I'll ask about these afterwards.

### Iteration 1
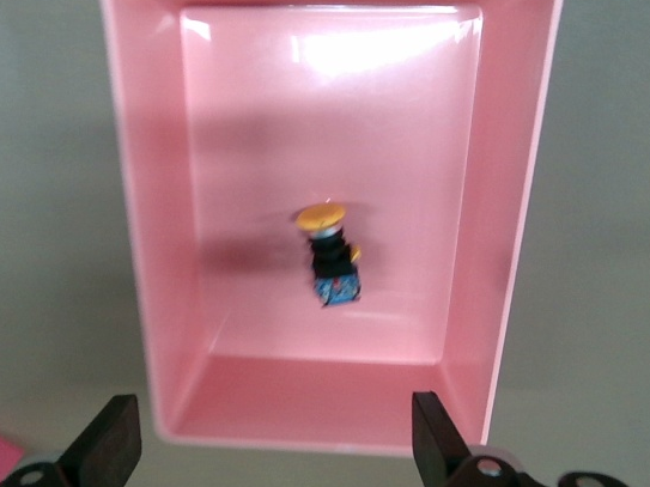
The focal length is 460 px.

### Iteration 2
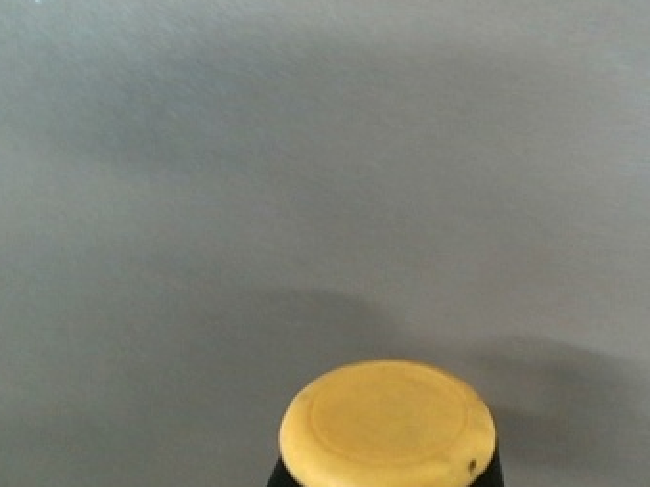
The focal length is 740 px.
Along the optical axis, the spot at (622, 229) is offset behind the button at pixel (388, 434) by 0.04 m.
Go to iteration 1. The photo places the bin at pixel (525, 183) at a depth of 0.27 m.
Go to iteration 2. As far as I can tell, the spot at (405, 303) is 0.19 m from the camera.
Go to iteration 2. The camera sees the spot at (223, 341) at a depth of 0.21 m.
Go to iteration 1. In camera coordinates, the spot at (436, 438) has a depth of 0.12 m.
